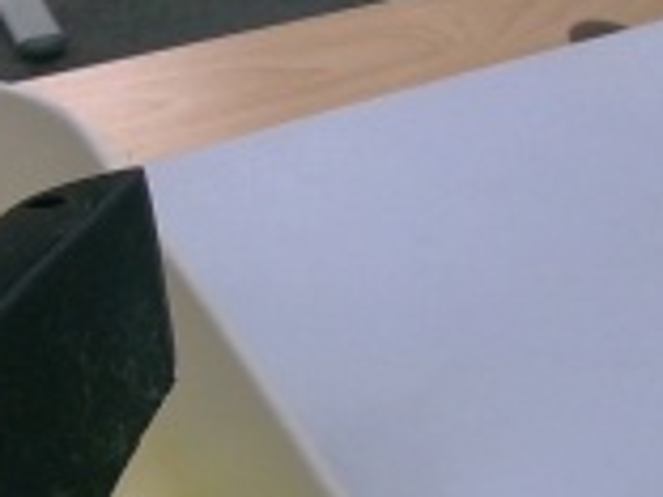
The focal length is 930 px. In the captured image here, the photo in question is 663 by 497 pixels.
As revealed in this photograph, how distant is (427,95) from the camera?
0.46 metres

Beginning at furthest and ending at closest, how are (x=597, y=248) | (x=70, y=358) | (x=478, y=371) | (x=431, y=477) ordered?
(x=597, y=248) > (x=478, y=371) > (x=431, y=477) > (x=70, y=358)

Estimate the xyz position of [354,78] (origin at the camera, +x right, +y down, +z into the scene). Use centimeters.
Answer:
(1.5, -9.0, 50.3)

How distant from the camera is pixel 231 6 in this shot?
173.5 cm

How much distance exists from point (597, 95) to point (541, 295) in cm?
15.1

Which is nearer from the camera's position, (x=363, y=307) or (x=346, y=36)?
(x=363, y=307)

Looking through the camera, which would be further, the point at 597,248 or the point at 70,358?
the point at 597,248

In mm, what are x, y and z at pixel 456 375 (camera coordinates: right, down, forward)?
(47, 48, 340)

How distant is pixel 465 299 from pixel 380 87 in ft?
0.56

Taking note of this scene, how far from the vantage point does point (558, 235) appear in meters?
0.40

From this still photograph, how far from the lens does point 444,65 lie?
51.7cm

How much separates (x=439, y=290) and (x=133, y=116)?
0.18 m

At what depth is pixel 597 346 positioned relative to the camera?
0.35m

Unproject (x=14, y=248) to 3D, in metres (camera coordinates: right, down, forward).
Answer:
(-0.026, 0.000, 0.084)

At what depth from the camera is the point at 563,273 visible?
37.9cm

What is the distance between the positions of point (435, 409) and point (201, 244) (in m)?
0.12

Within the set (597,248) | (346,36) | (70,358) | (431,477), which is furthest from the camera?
(346,36)

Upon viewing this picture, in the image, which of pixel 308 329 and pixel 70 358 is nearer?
pixel 70 358

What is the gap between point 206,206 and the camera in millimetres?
395

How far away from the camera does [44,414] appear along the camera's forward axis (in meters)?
0.08

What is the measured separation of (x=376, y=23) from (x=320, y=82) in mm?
70

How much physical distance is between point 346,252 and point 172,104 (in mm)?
144

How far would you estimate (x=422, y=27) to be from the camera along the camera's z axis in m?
0.54
